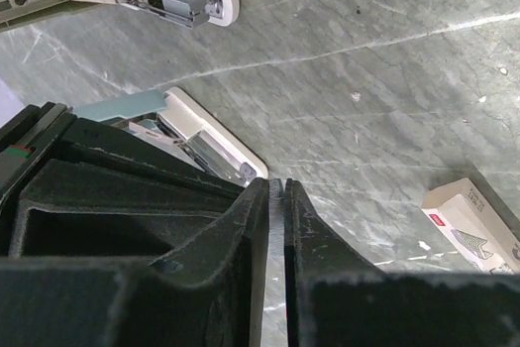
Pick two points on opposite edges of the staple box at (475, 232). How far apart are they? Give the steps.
Actual size ≈ 2.8 cm
Endpoints: (456, 248), (498, 214)
Size in pixels = √((498 - 456)² + (248 - 214)²) = 54 px
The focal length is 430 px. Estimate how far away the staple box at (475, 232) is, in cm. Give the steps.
Distance = focal length · actual size / size in pixels = 430 · 2.8 / 54 = 22.3 cm
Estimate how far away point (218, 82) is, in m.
0.307
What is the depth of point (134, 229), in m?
0.137
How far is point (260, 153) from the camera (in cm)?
32.6
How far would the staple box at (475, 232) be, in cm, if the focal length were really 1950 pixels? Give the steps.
Distance = focal length · actual size / size in pixels = 1950 · 2.8 / 54 = 101.1 cm
